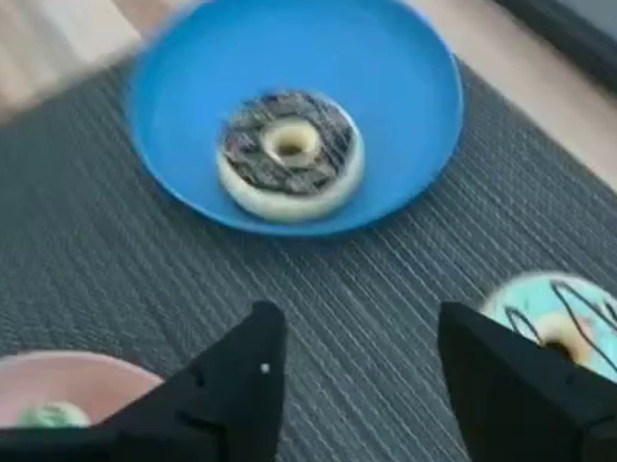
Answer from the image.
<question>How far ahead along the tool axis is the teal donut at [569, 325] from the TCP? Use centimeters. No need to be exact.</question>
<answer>11 centimeters</answer>
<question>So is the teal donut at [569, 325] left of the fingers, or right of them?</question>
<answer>Right</answer>
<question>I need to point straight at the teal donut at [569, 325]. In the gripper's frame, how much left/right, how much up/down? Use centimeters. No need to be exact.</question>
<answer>Right 11 centimeters, down 7 centimeters</answer>
